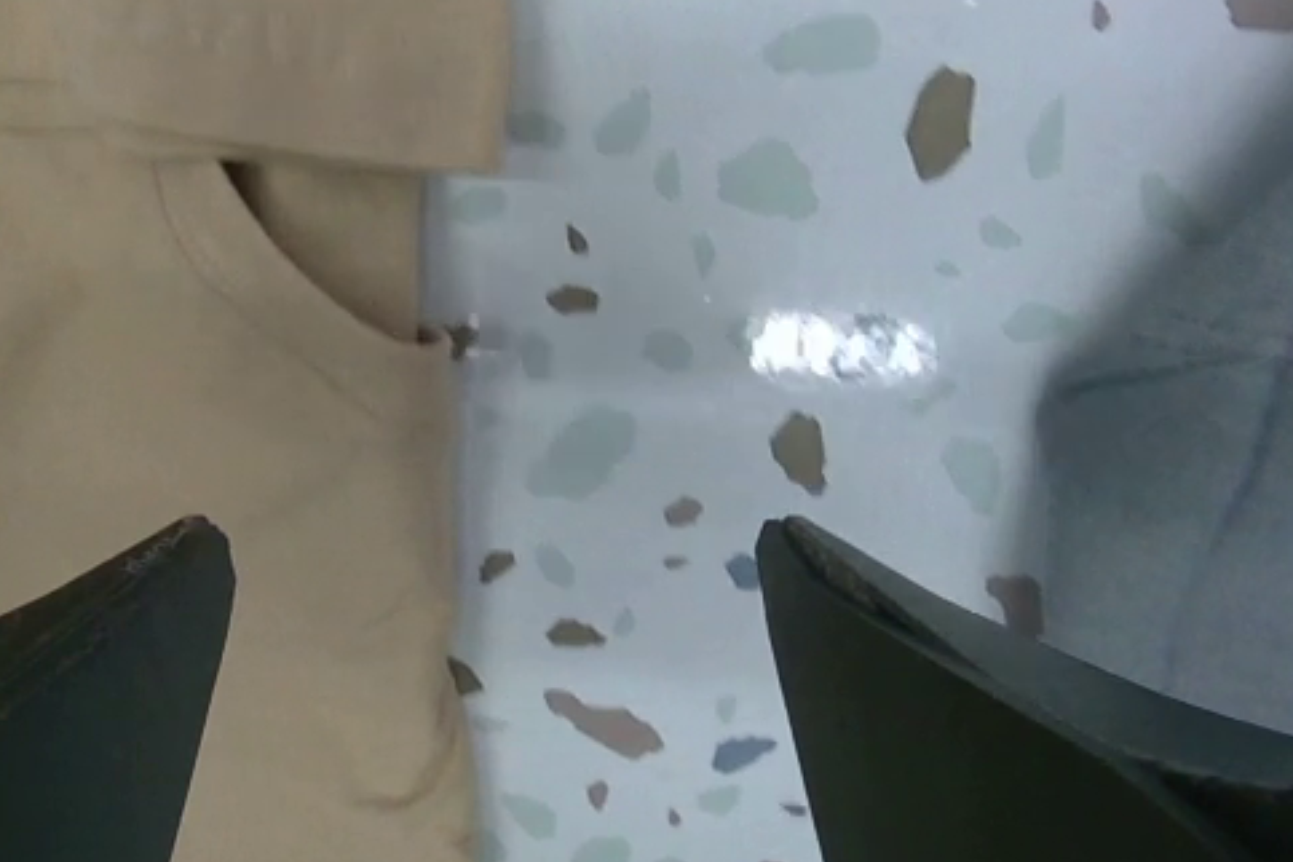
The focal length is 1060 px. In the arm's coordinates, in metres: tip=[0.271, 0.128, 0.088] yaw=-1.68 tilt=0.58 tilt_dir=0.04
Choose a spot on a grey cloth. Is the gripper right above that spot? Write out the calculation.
Grey cloth: at (1189, 424)
Going straight down, the gripper lands at: (530, 389)
Error right in the picture ≈ 0.121 m
Error up in the picture ≈ 0.003 m
Picture right, in the arm's axes = (cos(yaw), sin(yaw)) = (cos(-1.68), sin(-1.68)) = (-0.109, -0.994)
Picture up, in the arm's axes = (-sin(yaw), cos(yaw)) = (0.994, -0.109)
Move = error right * picture right + error up * picture up = 0.121 * (-0.109, -0.994) + 0.003 * (0.994, -0.109) = (-0.010, -0.121) m
Goal = tip + move = (0.271, 0.128) + (-0.010, -0.121) = (0.261, 0.007) m
Distance to move = sqrt((-0.010)^2 + (-0.121)^2) = 0.121 m
Lined up (within 0.02 m)? 0.121 >= 0.02, so no
